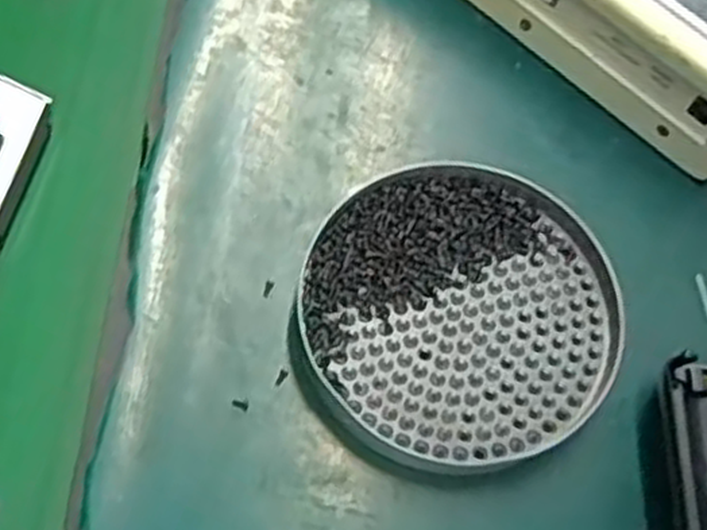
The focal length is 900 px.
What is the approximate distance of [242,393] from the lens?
32.9 cm

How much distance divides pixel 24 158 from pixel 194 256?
8.1 centimetres

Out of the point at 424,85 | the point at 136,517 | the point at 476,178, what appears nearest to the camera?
the point at 136,517

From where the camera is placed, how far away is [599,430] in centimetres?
34.1

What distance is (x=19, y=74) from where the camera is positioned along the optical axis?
1.222 ft

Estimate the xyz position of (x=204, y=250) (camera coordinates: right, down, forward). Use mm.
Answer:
(-59, -6, 350)

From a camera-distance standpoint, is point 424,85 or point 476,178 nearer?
point 476,178

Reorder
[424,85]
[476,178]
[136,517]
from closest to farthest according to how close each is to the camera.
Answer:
1. [136,517]
2. [476,178]
3. [424,85]

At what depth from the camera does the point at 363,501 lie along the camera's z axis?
0.32 m

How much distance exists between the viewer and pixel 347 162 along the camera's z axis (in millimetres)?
372

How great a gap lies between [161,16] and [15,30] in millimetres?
64

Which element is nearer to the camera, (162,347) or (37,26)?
(162,347)

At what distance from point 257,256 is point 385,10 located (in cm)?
13.3

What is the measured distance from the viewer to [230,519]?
31.2 centimetres

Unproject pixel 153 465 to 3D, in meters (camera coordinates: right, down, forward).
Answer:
(-0.072, 0.072, 0.314)

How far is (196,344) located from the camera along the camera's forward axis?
1.094 ft

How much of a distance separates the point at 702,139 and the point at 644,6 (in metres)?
0.06

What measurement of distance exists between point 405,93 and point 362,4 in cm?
4.9

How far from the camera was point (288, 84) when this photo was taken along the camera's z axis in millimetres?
383

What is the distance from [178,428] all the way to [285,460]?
4.0cm

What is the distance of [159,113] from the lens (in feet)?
1.20

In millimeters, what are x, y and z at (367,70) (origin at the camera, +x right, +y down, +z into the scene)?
(4, -83, 392)

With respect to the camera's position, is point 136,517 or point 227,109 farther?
point 227,109
